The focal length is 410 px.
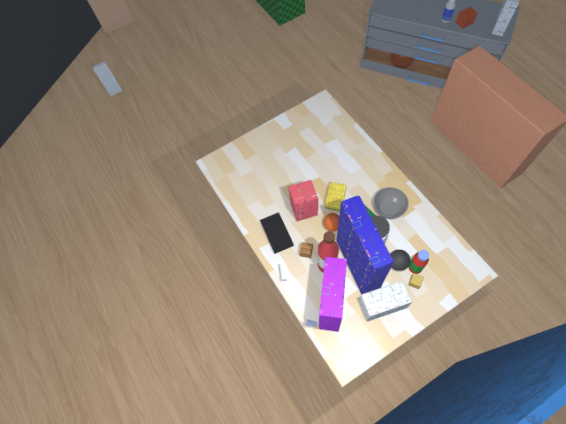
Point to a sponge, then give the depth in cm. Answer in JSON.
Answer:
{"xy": [335, 196], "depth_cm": 136.8}

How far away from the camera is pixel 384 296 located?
3.825ft

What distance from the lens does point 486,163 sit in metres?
2.328

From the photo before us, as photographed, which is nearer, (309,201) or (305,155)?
(309,201)

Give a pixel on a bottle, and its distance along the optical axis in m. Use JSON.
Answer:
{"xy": [419, 261], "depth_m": 1.186}

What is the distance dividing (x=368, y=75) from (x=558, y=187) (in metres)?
1.323

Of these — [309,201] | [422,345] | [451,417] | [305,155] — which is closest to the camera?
[451,417]

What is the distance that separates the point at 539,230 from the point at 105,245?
239.3cm

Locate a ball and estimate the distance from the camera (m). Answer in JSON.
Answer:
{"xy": [400, 260], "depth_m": 1.222}

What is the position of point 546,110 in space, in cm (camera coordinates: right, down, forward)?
(123.2, -47.4, 194.0)

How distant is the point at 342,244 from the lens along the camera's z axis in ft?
4.111

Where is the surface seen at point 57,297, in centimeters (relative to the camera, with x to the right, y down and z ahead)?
(-122.3, 46.4, 225.2)

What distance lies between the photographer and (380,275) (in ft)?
3.508

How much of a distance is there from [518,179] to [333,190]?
1529 millimetres

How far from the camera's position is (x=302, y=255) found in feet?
4.278

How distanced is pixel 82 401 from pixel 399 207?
177.0 cm

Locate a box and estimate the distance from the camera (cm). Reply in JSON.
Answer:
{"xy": [385, 300], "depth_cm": 116.0}

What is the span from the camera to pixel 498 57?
234.4cm

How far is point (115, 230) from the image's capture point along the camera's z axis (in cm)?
240.2

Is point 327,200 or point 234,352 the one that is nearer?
point 327,200

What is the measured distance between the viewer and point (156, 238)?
2.361 metres
